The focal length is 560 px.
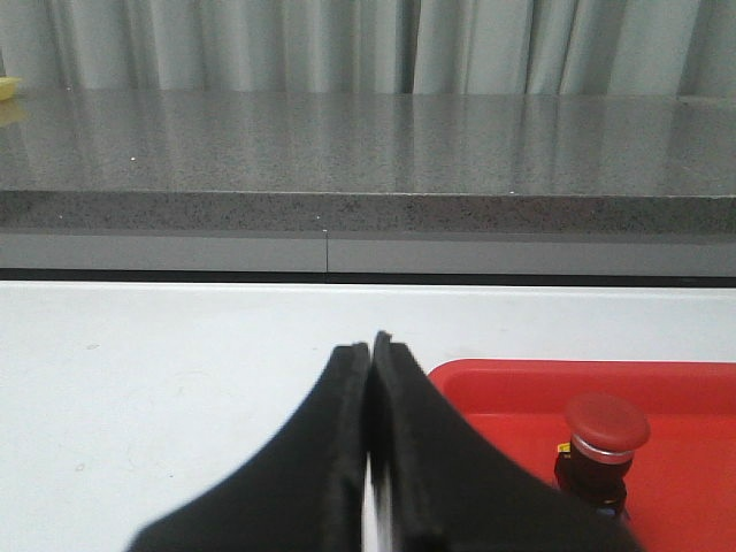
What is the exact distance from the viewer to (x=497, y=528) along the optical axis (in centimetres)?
5.8

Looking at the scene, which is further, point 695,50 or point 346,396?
point 695,50

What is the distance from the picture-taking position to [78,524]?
308 millimetres

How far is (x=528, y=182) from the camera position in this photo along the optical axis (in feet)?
1.856

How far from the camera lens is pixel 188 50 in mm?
1056

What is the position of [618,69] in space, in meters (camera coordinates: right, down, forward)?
(0.477, -0.346, 1.087)

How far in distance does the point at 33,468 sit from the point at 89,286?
0.249 meters

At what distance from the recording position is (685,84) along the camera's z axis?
42.74 inches

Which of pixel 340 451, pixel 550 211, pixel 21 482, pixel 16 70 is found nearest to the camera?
pixel 340 451

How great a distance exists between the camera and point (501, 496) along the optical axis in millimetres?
65

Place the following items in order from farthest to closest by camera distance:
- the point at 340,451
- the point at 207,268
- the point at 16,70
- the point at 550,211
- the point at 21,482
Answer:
the point at 16,70 → the point at 207,268 → the point at 550,211 → the point at 21,482 → the point at 340,451

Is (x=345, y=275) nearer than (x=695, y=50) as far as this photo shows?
Yes

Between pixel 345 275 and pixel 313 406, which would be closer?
pixel 313 406

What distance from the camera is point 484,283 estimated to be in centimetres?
57.9

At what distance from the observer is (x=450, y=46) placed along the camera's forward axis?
1.067 meters

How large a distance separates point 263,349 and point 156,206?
0.184 m

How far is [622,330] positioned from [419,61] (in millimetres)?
710

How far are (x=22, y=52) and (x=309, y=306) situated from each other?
86.8 cm

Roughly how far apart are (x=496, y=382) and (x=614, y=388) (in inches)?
3.17

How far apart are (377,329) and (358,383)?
1.299ft

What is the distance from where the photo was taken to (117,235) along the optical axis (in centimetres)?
56.0

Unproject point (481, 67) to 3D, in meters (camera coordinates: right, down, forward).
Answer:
(0.210, -0.343, 1.060)

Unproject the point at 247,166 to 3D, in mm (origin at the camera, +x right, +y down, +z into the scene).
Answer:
(-132, -92, 614)
